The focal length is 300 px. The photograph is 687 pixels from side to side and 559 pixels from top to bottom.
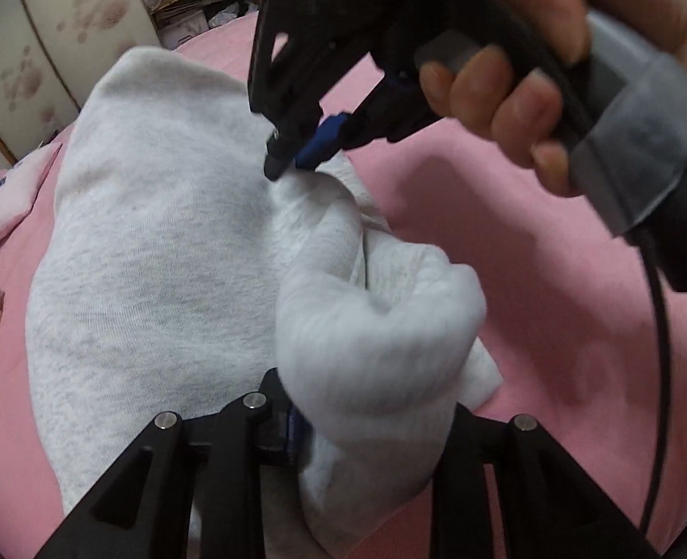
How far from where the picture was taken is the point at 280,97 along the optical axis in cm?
12.1

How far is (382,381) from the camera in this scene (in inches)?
2.61

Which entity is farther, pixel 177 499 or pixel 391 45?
pixel 391 45

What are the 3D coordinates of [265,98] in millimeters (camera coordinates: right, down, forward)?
(-38, -85, 121)

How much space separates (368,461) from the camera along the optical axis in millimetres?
71

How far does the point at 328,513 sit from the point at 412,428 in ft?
0.143

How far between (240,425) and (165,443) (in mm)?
23

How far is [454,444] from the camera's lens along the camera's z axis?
2.67 inches

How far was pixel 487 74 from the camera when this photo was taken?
7.4 cm

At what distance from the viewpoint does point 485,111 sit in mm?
85

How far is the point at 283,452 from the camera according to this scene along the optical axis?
0.234 ft

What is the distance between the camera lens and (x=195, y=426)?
0.076m

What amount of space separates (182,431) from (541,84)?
0.151 metres

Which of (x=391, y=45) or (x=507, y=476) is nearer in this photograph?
(x=507, y=476)

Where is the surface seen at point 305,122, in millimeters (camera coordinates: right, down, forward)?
(-19, -77, 133)

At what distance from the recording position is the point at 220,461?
0.060m

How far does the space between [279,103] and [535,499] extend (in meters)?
0.173

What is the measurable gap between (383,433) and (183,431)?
5.8 centimetres

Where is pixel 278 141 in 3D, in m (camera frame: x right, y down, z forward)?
(-0.035, -0.072, 0.143)
